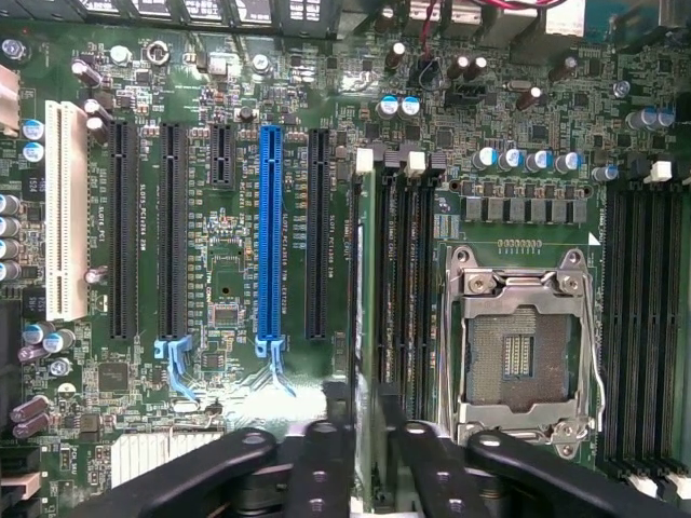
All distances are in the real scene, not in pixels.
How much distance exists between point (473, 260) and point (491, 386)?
60mm

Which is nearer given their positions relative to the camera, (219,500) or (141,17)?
(219,500)

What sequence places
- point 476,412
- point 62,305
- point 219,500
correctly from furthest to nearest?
point 476,412 > point 62,305 > point 219,500

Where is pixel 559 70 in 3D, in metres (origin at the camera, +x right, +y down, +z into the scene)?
(0.099, -0.089, 0.194)

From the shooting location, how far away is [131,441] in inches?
7.04

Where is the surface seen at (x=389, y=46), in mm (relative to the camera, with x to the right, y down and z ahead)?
(20, -99, 192)

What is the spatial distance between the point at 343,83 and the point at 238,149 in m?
0.056

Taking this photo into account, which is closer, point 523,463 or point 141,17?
point 523,463

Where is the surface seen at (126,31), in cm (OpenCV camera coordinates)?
(-9.3, -9.9, 17.9)

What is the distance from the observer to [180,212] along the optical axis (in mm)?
182

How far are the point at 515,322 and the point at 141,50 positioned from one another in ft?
0.676

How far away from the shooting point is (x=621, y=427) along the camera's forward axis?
0.207 metres

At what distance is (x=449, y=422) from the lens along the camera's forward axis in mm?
197

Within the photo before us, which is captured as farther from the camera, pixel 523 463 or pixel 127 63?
pixel 127 63

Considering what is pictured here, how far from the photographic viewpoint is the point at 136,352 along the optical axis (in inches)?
7.25

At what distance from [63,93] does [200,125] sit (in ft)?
0.188

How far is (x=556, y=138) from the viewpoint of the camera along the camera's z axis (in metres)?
0.202

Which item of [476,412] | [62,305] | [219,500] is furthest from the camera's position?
[476,412]

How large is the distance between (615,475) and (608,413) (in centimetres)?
2.8

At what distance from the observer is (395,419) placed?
0.383ft

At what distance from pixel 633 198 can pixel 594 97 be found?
0.052 meters

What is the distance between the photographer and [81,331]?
18.1 centimetres

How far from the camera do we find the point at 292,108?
18.8cm
